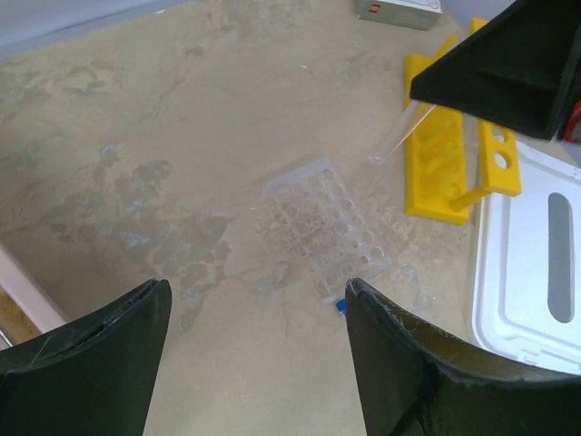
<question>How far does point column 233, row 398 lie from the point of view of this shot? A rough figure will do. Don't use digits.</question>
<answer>fourteen inches</answer>
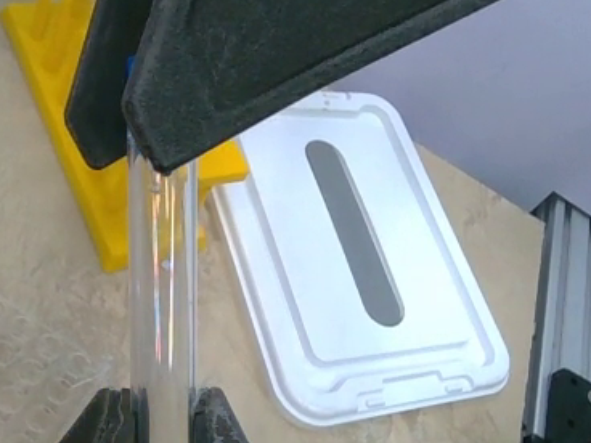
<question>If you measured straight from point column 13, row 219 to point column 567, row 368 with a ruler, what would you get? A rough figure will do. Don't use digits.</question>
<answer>eighteen inches</answer>
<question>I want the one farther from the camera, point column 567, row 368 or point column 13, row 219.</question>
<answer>point column 567, row 368</answer>
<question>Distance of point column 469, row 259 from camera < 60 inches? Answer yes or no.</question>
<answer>yes</answer>
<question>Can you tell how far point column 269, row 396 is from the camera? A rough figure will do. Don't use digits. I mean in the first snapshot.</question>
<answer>fourteen inches</answer>
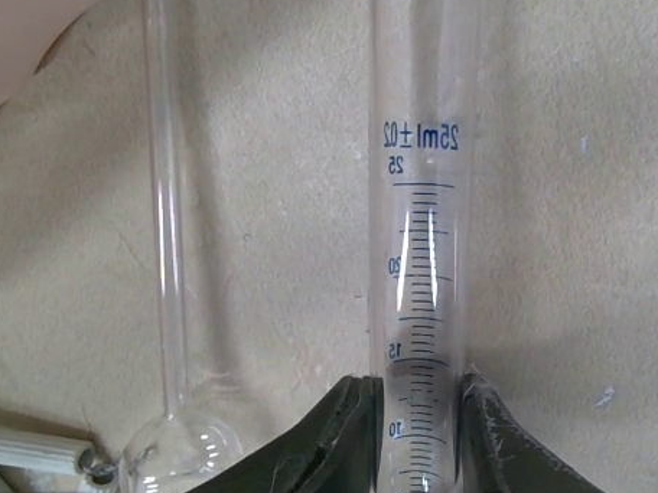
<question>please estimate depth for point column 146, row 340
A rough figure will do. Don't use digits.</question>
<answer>seven inches</answer>
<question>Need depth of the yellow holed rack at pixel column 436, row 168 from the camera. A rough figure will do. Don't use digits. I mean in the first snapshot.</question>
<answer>nineteen inches</answer>
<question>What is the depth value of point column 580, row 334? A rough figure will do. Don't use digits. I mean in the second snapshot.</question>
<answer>twenty-five inches</answer>
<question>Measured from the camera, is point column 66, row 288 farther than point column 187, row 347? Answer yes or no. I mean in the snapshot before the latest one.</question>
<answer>yes</answer>
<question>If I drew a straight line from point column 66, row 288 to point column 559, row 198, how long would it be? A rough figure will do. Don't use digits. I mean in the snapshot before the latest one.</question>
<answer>twenty inches</answer>
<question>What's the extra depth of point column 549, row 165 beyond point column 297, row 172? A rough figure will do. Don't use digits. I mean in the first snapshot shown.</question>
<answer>four inches</answer>
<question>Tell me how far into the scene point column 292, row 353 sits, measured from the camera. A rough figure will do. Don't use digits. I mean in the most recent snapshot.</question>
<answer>seven inches</answer>
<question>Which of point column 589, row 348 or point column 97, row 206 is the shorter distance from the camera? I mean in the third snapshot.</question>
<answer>point column 589, row 348</answer>
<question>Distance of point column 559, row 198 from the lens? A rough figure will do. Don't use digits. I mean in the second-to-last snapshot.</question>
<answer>twenty-nine inches</answer>
